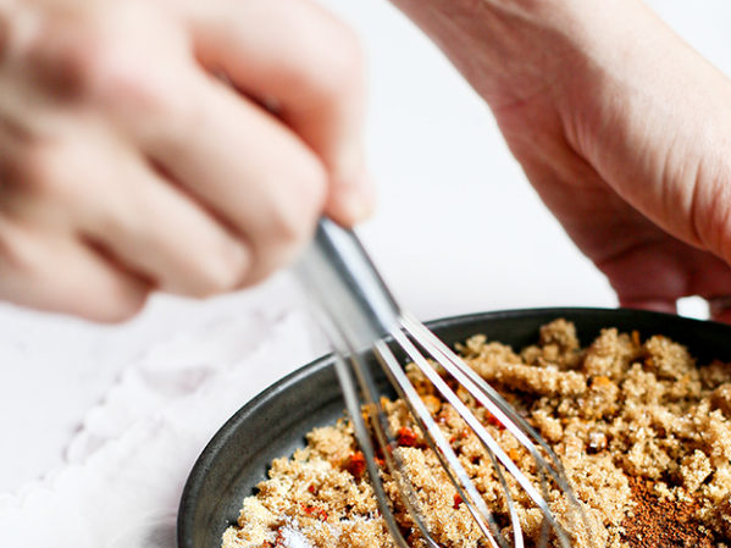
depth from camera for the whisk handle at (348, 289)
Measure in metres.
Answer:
0.362 metres
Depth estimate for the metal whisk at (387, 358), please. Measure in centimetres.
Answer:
40.8 centimetres
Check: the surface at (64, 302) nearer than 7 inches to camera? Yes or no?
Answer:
no
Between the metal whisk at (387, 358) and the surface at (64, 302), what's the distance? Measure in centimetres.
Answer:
9.3 centimetres
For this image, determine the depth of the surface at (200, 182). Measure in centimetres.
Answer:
32.7 centimetres
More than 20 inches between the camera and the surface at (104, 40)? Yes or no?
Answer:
no
